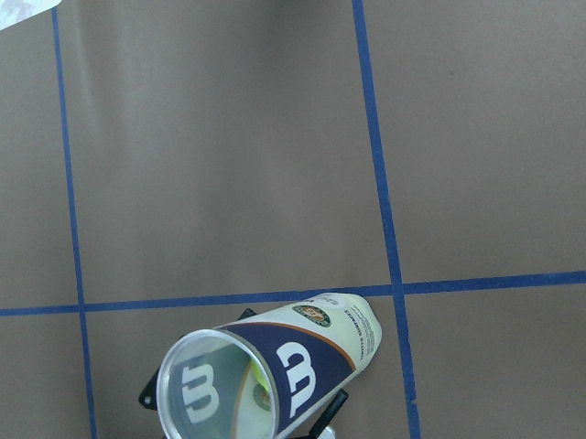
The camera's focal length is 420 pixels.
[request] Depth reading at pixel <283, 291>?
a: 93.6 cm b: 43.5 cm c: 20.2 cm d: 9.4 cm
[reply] b
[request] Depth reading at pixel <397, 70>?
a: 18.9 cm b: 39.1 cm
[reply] b
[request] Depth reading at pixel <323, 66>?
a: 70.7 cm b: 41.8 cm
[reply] b
